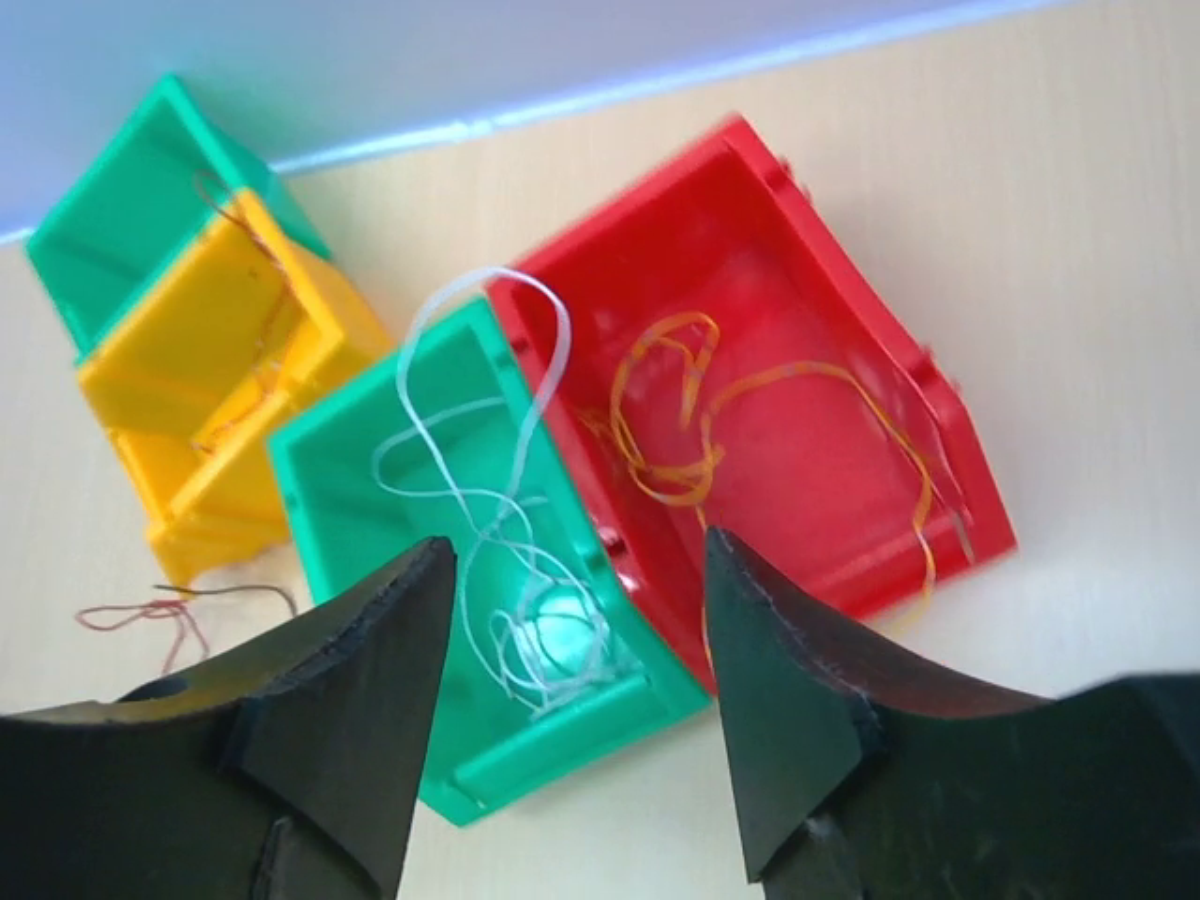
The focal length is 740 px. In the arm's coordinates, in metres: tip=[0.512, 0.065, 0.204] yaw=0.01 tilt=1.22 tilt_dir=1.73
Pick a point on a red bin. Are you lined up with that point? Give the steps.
Red bin: pixel (719, 239)
Where the gripper would land if lowered vertically: (755, 625)
Error right in the picture ~ 0.006 m (measured in the arm's xy plane; from this camera angle, the point appears left of the landing spot)
Error up in the picture ~ 0.157 m
Picture right, in the arm's axes = (cos(yaw), sin(yaw)) = (cos(0.01), sin(0.01)) = (1.000, 0.010)
Picture up, in the arm's axes = (-sin(yaw), cos(yaw)) = (-0.010, 1.000)
Move = error right * picture right + error up * picture up = 0.006 * (1.000, 0.010) + 0.157 * (-0.010, 1.000) = (0.004, 0.157) m
Goal = tip + move = (0.512, 0.065) + (0.004, 0.157) = (0.516, 0.222) m
Distance to move = sqrt(0.004**2 + 0.157**2) = 0.157 m
Lined up (within 0.02 m)? 0.157 >= 0.02, so no
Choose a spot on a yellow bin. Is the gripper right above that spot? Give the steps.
Yellow bin: pixel (252, 327)
Where the gripper would land if lowered vertically: (755, 625)
Error right in the picture ~ -0.266 m
Error up in the picture ~ 0.176 m
Picture right, in the arm's axes = (cos(yaw), sin(yaw)) = (cos(0.01), sin(0.01)) = (1.000, 0.010)
Picture up, in the arm's axes = (-sin(yaw), cos(yaw)) = (-0.010, 1.000)
Move = error right * picture right + error up * picture up = -0.266 * (1.000, 0.010) + 0.176 * (-0.010, 1.000) = (-0.268, 0.173) m
Goal = tip + move = (0.512, 0.065) + (-0.268, 0.173) = (0.244, 0.238) m
Distance to move = sqrt((-0.268)**2 + 0.173**2) = 0.319 m
Lined up (within 0.02 m)? 0.319 >= 0.02, so no
